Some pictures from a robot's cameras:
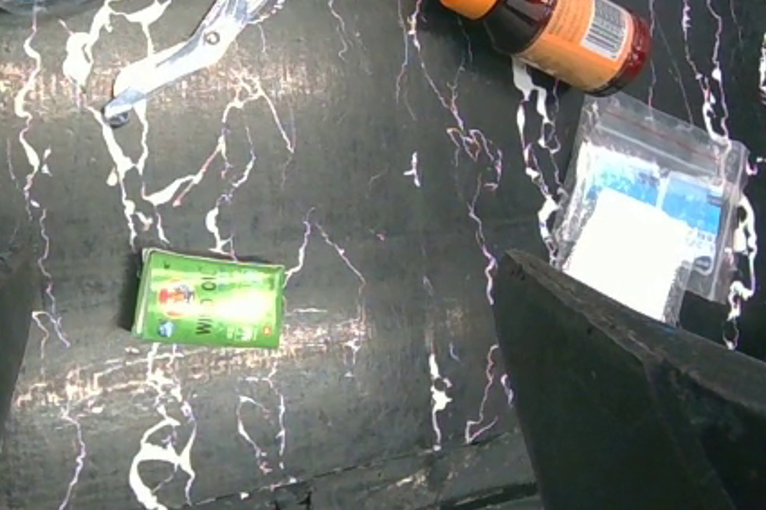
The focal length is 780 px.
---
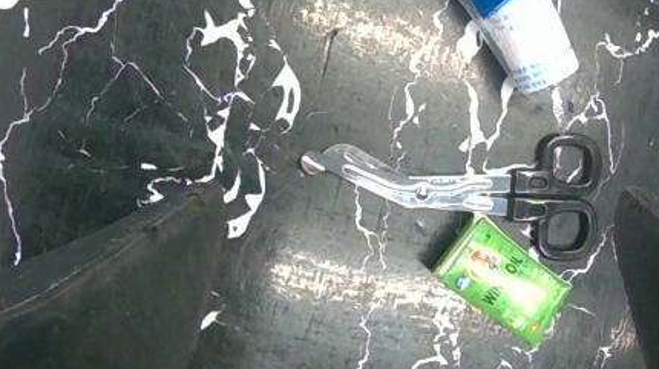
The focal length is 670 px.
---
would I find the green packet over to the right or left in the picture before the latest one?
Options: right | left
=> left
